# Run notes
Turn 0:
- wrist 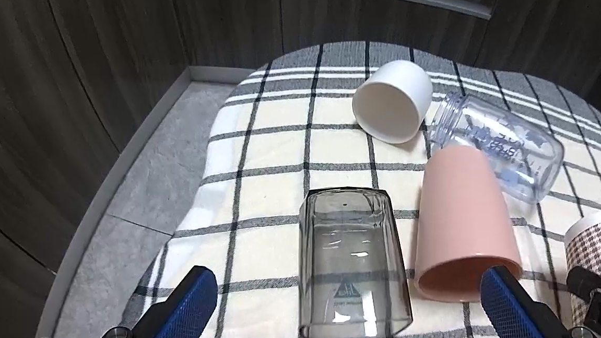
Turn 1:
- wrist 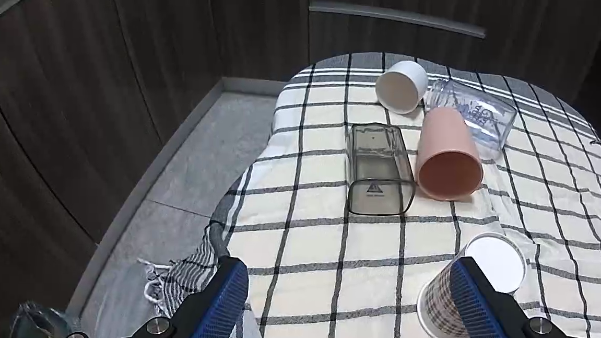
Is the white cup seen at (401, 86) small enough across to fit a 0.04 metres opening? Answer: No
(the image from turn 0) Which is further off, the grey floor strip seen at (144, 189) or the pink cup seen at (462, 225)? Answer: grey floor strip
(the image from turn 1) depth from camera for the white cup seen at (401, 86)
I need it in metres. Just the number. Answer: 0.438
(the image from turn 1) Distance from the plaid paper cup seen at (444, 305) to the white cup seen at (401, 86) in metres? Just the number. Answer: 0.311
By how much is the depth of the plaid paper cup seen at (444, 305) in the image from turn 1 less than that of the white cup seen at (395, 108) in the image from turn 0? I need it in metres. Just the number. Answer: 0.060
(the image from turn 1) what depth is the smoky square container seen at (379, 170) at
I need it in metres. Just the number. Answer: 0.381
